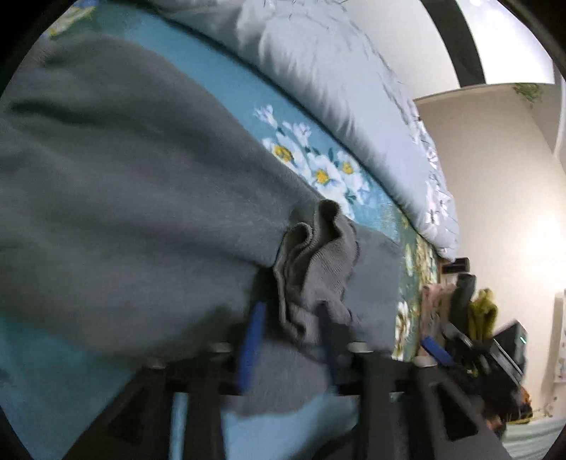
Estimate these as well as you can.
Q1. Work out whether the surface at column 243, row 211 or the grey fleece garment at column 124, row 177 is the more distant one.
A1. The surface at column 243, row 211.

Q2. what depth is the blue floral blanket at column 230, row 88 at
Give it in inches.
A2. Approx. 7 in.

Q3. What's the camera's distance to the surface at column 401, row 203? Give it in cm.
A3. Approx. 47 cm.

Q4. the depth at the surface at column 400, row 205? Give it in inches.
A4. Approx. 19 in.

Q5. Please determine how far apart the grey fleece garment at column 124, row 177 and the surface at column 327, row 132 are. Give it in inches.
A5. Approx. 11 in.

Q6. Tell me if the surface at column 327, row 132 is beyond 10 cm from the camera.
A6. Yes.

